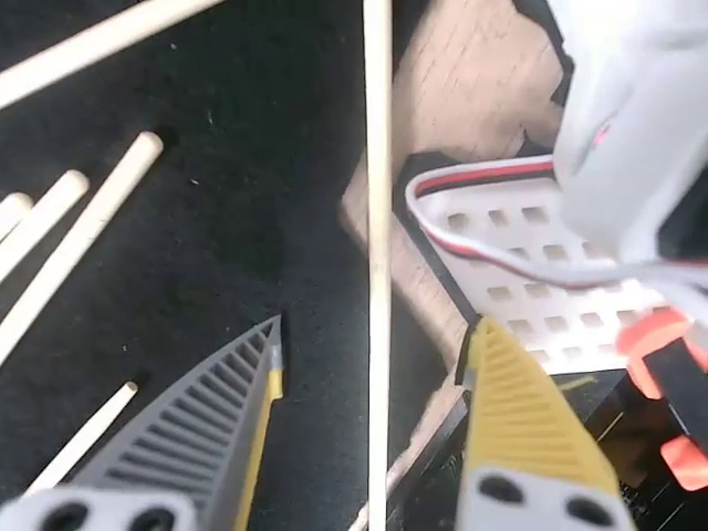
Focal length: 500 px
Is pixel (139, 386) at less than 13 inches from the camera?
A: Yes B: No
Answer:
A
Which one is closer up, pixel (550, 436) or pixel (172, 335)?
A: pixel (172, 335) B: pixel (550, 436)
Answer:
B
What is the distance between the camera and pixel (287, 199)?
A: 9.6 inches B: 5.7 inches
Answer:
B
